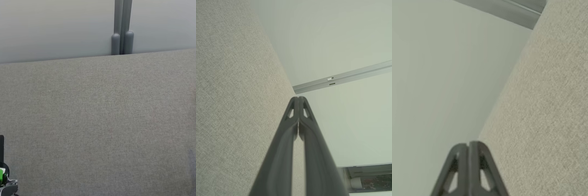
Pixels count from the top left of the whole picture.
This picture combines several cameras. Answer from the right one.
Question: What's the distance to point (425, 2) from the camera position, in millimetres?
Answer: 693

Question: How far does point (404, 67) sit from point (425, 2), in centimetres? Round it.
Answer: 17

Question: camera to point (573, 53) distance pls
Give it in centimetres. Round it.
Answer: 30

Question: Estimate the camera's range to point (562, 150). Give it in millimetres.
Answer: 263

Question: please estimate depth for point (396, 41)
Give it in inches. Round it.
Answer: 28

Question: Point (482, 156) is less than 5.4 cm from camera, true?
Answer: Nope

